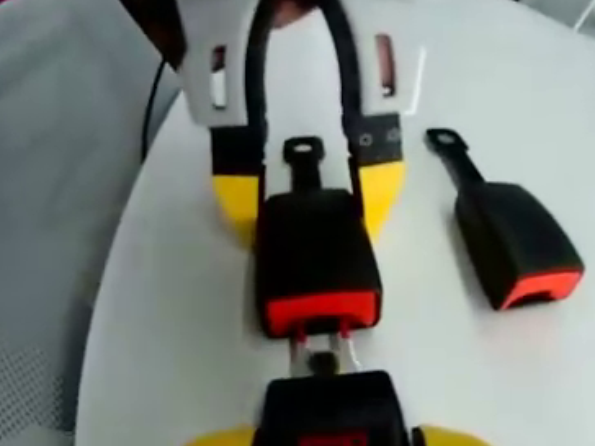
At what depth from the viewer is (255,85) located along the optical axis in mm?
135

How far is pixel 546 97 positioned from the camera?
32.0 cm

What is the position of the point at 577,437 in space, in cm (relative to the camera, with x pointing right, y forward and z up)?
(12.6, 9.4, -9.1)

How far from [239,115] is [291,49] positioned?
1.064 feet

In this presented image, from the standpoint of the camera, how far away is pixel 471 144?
240mm

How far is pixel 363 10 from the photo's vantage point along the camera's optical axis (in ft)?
0.366

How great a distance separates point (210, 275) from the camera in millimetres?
173

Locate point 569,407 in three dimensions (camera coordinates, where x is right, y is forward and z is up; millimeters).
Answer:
(125, 105, -80)

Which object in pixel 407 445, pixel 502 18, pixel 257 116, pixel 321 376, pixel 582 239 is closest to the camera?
pixel 407 445

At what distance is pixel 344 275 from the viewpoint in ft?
0.429

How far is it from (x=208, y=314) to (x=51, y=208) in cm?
13.3

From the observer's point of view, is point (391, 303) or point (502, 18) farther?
point (502, 18)

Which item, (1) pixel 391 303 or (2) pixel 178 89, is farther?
(2) pixel 178 89

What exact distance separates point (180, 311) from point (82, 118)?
0.597 feet

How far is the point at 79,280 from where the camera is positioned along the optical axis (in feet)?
0.621

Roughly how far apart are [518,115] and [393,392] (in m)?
0.305

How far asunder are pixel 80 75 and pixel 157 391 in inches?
9.87

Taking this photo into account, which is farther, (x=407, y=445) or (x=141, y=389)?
(x=141, y=389)

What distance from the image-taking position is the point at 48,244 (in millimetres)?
175

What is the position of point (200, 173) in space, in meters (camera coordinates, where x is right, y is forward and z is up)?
(-0.067, 0.233, 0.035)

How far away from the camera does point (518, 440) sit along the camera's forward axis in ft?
0.330

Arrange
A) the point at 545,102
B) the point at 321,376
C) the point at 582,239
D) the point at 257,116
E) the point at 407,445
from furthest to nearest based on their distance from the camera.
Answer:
the point at 545,102 > the point at 582,239 > the point at 257,116 > the point at 321,376 > the point at 407,445

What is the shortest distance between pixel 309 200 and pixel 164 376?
0.107 m
